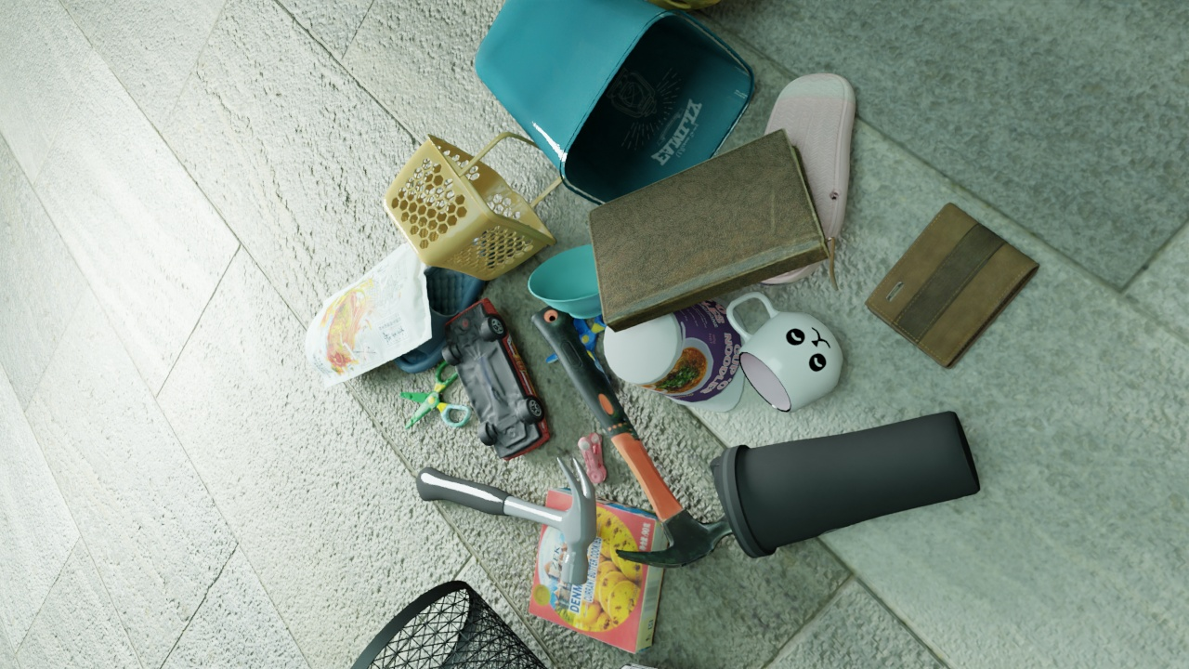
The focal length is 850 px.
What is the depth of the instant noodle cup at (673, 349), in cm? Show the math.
Edges: (602, 345), (741, 345)
True size parallel to the image plane: about 13.9 cm
Size in the image = 741 - 602 = 139 px
Depth = focal length * true size / size in the image = 850 * 13.9 / 139 = 85.0 cm
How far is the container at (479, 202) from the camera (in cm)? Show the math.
Edges: (390, 184), (559, 184)
True size parallel to the image plane: about 18.9 cm
Size in the image = 559 - 390 = 169 px
Depth = focal length * true size / size in the image = 850 * 18.9 / 169 = 95.1 cm
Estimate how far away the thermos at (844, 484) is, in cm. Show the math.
Edges: (722, 507), (966, 435)
True size parallel to the image plane: about 23.0 cm
Size in the image = sqrt((966 - 722)^2 + (507 - 435)^2) = 254 px
Depth = focal length * true size / size in the image = 850 * 23.0 / 254 = 77.0 cm
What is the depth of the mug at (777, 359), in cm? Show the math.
Edges: (753, 291), (812, 402)
True size parallel to the image plane: about 11.9 cm
Size in the image = sqrt((812 - 753)^2 + (402 - 291)^2) = 126 px
Depth = focal length * true size / size in the image = 850 * 11.9 / 126 = 80.3 cm
